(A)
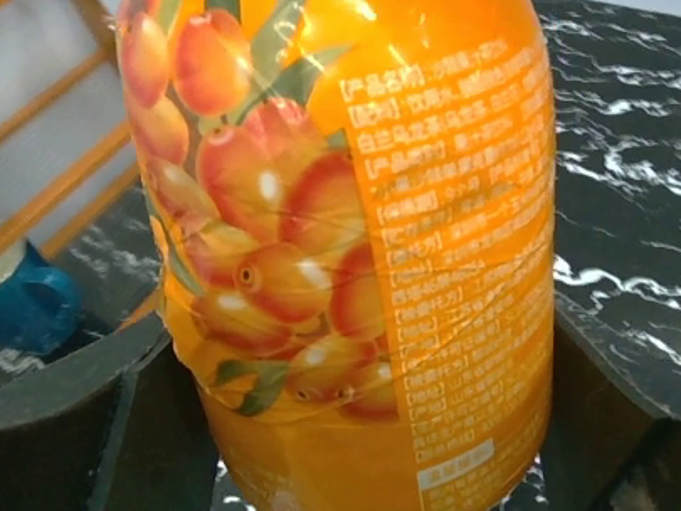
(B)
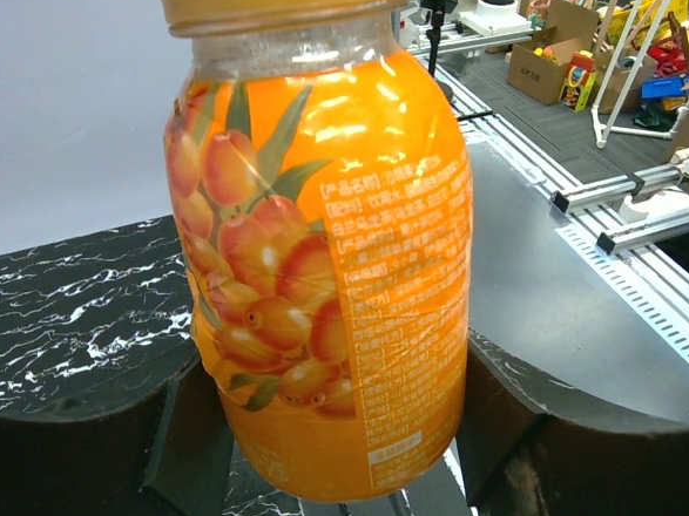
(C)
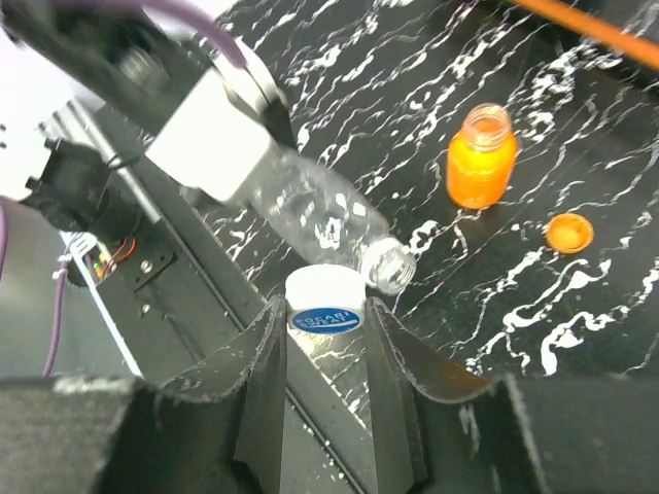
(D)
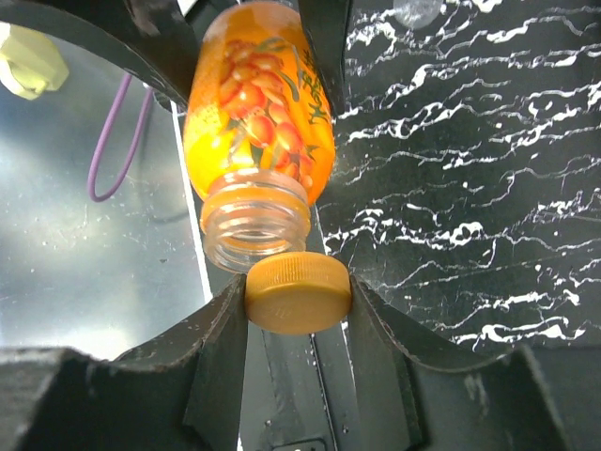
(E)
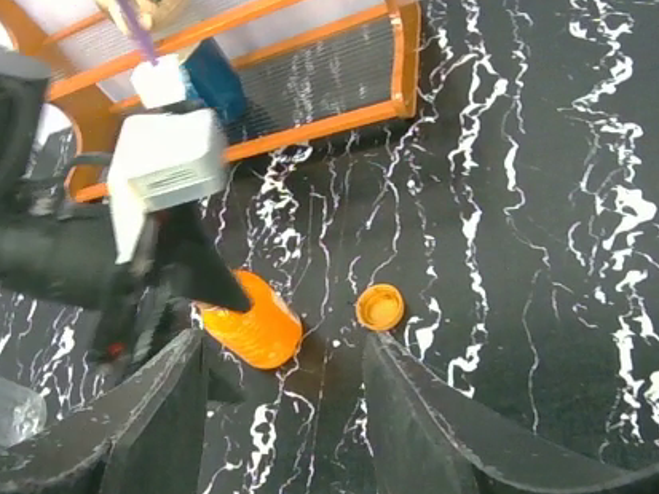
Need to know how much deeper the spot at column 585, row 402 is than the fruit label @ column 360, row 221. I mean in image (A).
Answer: Approx. 25 mm.
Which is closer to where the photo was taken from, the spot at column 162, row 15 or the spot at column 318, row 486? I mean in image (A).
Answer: The spot at column 162, row 15.
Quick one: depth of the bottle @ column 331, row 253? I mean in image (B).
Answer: Approx. 73 mm.
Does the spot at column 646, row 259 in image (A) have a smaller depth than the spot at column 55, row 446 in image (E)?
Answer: No.
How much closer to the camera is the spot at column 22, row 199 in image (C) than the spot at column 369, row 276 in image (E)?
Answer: 166 mm.
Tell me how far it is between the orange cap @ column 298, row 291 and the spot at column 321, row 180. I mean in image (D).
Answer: Approx. 49 mm.
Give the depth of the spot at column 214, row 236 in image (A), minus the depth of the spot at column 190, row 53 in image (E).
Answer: -603 mm.
